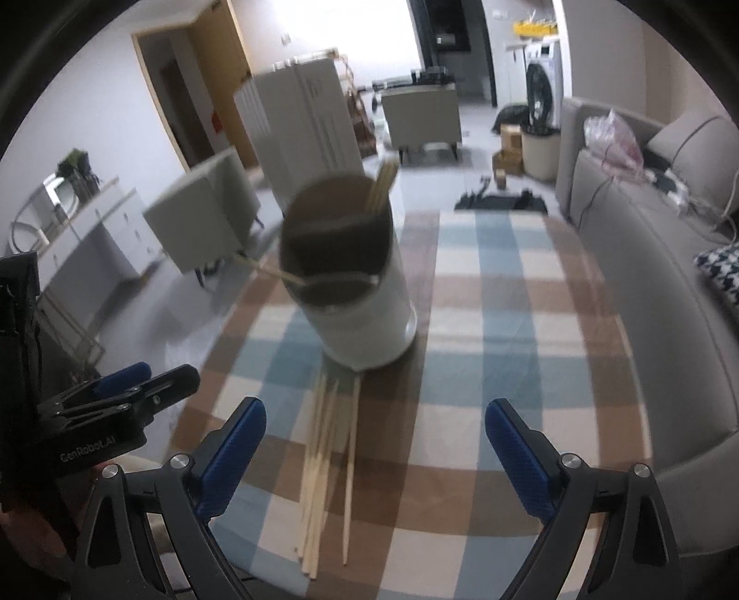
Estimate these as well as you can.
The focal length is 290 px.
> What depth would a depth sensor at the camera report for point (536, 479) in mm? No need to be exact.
It's roughly 66 millimeters from the lens.
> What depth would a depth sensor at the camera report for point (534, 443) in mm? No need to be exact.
It's roughly 77 millimeters from the lens.
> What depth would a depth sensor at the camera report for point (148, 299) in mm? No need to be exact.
It's roughly 1264 millimeters from the lens.
